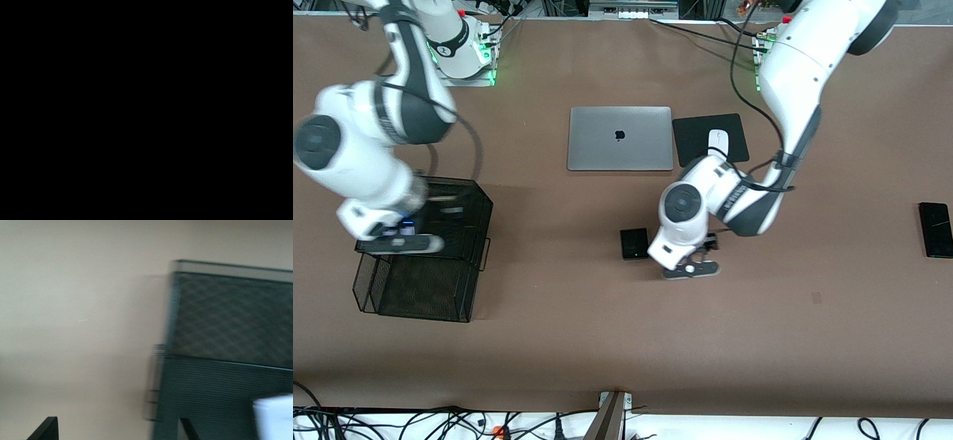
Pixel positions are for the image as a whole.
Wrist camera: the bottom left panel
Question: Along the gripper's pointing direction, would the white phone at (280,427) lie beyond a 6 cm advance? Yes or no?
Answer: Yes

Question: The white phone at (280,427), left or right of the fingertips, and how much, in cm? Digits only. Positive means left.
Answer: -19.1

